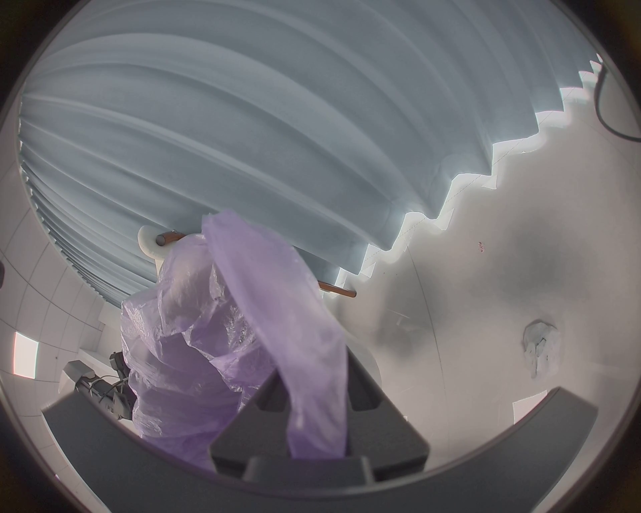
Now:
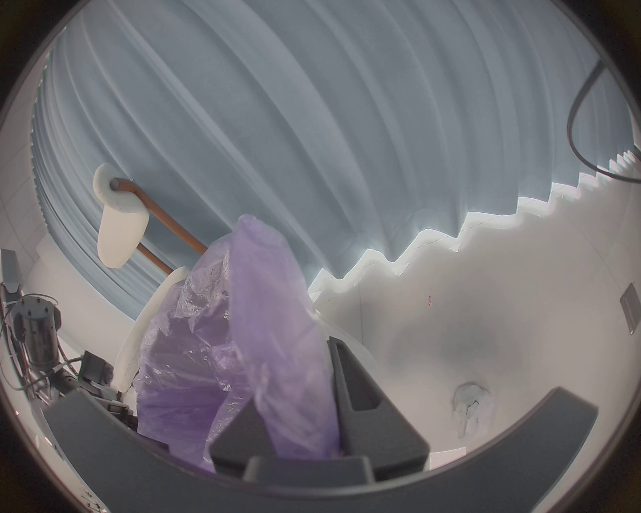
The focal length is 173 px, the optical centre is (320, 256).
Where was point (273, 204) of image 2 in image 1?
[305, 202]
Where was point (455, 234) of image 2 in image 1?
[488, 172]
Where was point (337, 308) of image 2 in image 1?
[393, 277]
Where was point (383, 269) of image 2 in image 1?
[427, 228]
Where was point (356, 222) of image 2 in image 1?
[387, 190]
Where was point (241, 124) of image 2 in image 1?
[249, 144]
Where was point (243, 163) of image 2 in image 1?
[265, 177]
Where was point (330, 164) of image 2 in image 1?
[343, 146]
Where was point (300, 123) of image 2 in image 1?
[300, 121]
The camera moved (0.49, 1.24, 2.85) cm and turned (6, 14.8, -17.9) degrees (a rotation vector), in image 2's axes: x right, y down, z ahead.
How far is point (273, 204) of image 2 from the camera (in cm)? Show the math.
Match in image 1: (305, 202)
Lens distortion: small
Corrected for the turn = (305, 202) rotated by (-6, -14.8, 17.9) degrees = (275, 210)
Disparity in y = 210 - 204 = 6 px, too small to triangulate
Depth ≈ 47.1 cm
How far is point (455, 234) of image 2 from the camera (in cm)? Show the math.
Match in image 1: (488, 172)
Lens distortion: too large to triangulate
Depth ≈ 48.3 cm
